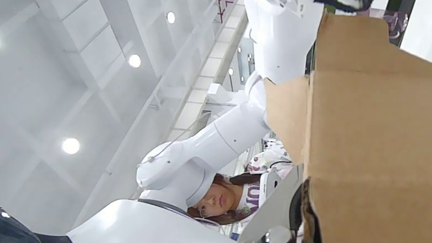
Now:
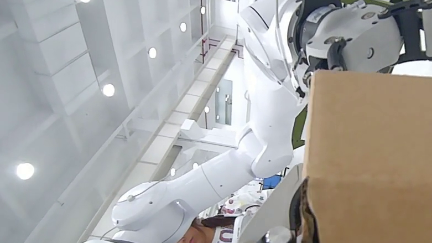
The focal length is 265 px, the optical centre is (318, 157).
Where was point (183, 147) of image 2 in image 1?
[212, 111]
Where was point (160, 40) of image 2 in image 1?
[176, 3]
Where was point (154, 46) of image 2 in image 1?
[171, 10]
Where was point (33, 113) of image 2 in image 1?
[69, 90]
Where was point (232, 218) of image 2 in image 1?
[257, 175]
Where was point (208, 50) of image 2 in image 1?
[225, 8]
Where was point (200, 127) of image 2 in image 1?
[226, 90]
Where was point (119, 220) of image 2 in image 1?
[142, 181]
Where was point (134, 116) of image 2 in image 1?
[162, 85]
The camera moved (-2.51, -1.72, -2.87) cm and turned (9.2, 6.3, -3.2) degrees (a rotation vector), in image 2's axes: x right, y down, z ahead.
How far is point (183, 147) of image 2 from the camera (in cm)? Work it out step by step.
Match in image 1: (212, 111)
Lens distortion: small
With the camera's turn undone = (212, 111) rotated by (-9.2, -6.3, 3.2) degrees = (180, 146)
Shift in x = 180 - 183 = -3 px, too small to triangulate
Depth ≈ 593.2 cm
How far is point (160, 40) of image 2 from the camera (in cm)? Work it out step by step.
Match in image 1: (176, 3)
Lens distortion: small
With the camera's turn undone = (176, 3) rotated by (-9.2, -6.3, 3.2) degrees = (157, 40)
Shift in x = 157 - 160 = -3 px, too small to triangulate
Depth ≈ 573.4 cm
